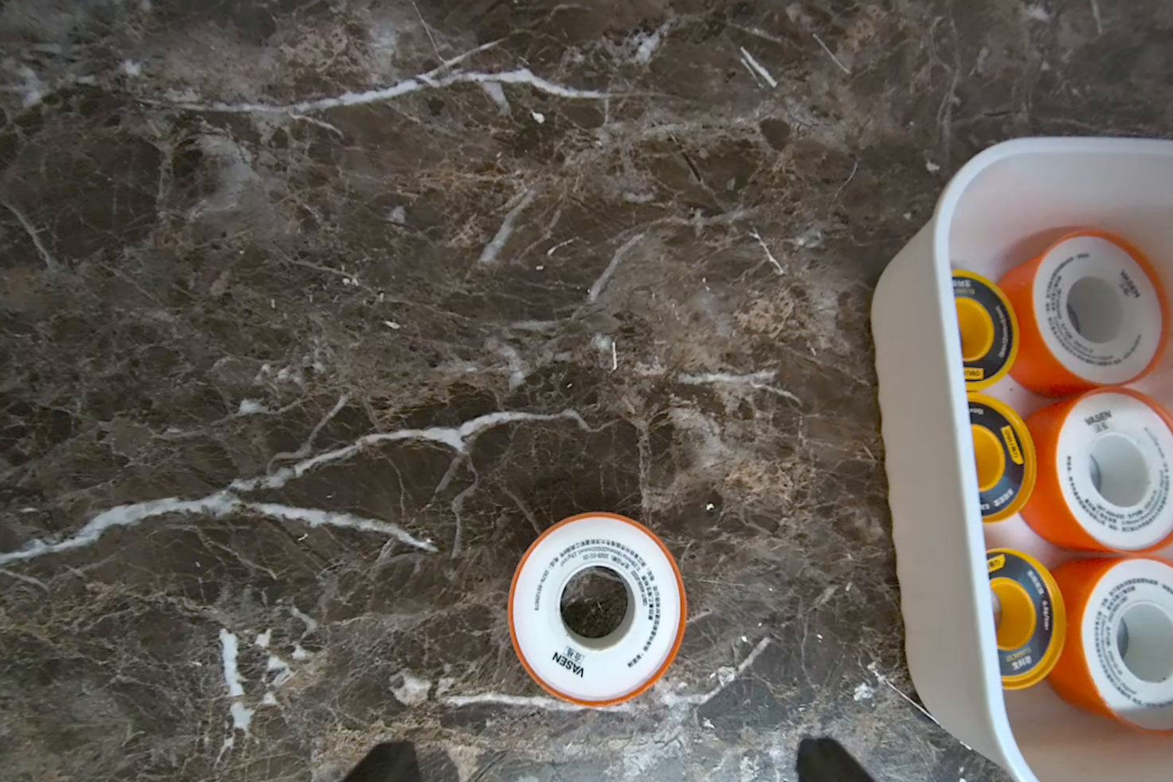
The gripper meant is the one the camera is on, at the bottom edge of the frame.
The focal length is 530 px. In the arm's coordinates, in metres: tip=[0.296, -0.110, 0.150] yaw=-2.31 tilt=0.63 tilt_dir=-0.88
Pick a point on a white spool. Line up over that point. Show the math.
White spool: pixel (601, 670)
Where the gripper would land: (573, 647)
Offset right in the picture ≈ 0.011 m
Offset up in the picture ≈ -0.009 m
Picture right, in the arm's axes = (cos(yaw), sin(yaw)) = (cos(-2.31), sin(-2.31)) = (-0.674, -0.739)
Picture up, in the arm's axes = (-sin(yaw), cos(yaw)) = (0.739, -0.674)
Move = offset right · picture right + offset up · picture up = 0.011 · (-0.674, -0.739) + (-0.009) · (0.739, -0.674) = (-0.014, -0.002) m
New position = tip + move = (0.296, -0.110) + (-0.014, -0.002) = (0.282, -0.112) m
Length of the move = √((-0.014)² + (-0.002)²) = 0.014 m
Lined up before the move (within 0.02 m)? 0.014 < 0.02, so yes
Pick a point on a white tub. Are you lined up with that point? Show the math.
White tub: pixel (1023, 205)
Where the gripper would land: (573, 647)
Offset right in the picture ≈ 0.196 m
Offset up in the picture ≈ 0.175 m
Picture right, in the arm's axes = (cos(yaw), sin(yaw)) = (cos(-2.31), sin(-2.31)) = (-0.674, -0.739)
Picture up, in the arm's axes = (-sin(yaw), cos(yaw)) = (0.739, -0.674)
Move = offset right · picture right + offset up · picture up = 0.196 · (-0.674, -0.739) + 0.175 · (0.739, -0.674) = (-0.003, -0.263) m
New position = tip + move = (0.296, -0.110) + (-0.003, -0.263) = (0.293, -0.373) m
Length of the move = √((-0.003)² + (-0.263)²) = 0.263 m
Lined up (within 0.02 m)? 0.263 ≥ 0.02, so no
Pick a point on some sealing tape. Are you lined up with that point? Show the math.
Sealing tape: pixel (1087, 294)
Where the gripper would land: (573, 647)
Offset right in the picture ≈ 0.244 m
Offset up in the picture ≈ 0.147 m
Picture right, in the arm's axes = (cos(yaw), sin(yaw)) = (cos(-2.31), sin(-2.31)) = (-0.674, -0.739)
Picture up, in the arm's axes = (-sin(yaw), cos(yaw)) = (0.739, -0.674)
Move = offset right · picture right + offset up · picture up = 0.244 · (-0.674, -0.739) + 0.147 · (0.739, -0.674) = (-0.056, -0.279) m
New position = tip + move = (0.296, -0.110) + (-0.056, -0.279) = (0.240, -0.389) m
Length of the move = √((-0.056)² + (-0.279)²) = 0.285 m
Lined up (within 0.02 m)? 0.285 ≥ 0.02, so no
